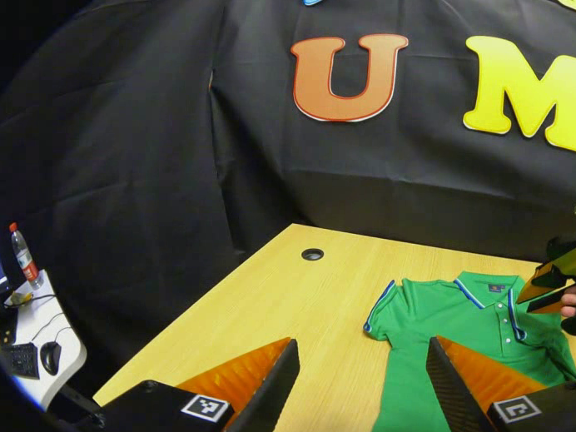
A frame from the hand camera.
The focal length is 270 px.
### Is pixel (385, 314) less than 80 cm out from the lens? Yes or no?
yes

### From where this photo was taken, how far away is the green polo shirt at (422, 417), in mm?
190 mm

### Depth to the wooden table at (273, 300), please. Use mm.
466 mm

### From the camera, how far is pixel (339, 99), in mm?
598 mm

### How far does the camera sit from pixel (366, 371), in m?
0.281 m

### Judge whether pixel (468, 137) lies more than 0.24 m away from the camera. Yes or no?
yes

